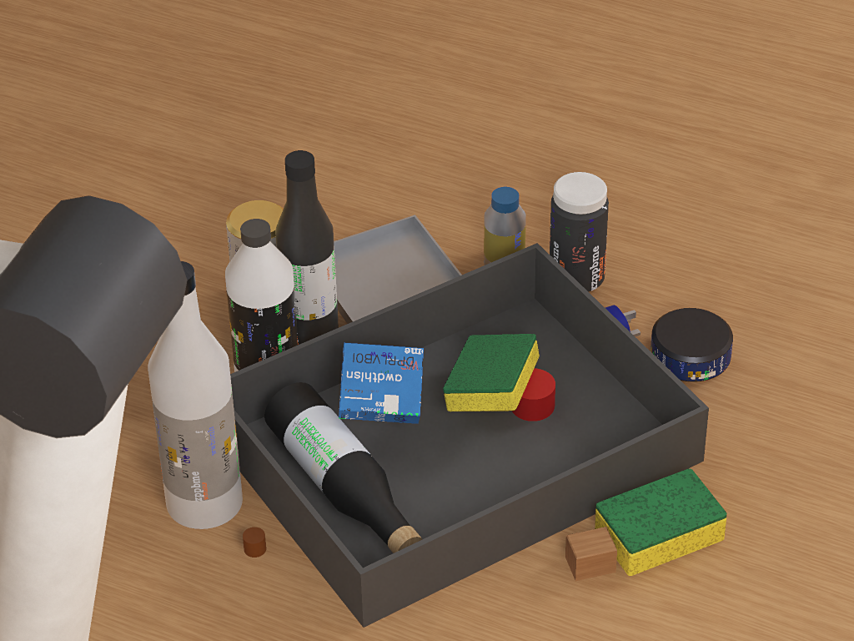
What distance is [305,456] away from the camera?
7.282ft

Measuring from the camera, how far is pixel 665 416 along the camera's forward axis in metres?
2.291

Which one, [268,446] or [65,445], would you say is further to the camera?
[268,446]

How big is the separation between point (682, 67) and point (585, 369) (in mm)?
560

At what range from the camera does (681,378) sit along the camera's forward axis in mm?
2349

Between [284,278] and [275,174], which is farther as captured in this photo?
[275,174]

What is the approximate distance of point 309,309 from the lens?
236.4 cm

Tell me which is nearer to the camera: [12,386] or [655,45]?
[12,386]

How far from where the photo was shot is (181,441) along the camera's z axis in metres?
2.130

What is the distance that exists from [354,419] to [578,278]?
33.5 cm

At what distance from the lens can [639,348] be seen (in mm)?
2286

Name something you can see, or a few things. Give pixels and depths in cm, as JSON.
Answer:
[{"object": "can", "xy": [692, 344], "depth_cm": 234.6}, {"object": "sponge", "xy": [661, 521], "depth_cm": 215.8}]

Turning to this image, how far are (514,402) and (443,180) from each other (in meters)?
0.443

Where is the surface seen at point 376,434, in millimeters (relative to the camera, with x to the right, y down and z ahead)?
(-52, 116, 2300)

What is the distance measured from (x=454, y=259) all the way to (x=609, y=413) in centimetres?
29.4

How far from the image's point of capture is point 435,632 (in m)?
2.110

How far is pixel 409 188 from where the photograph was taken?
8.529ft

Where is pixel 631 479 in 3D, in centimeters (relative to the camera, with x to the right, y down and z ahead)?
(20.2, 15.6, 221.8)
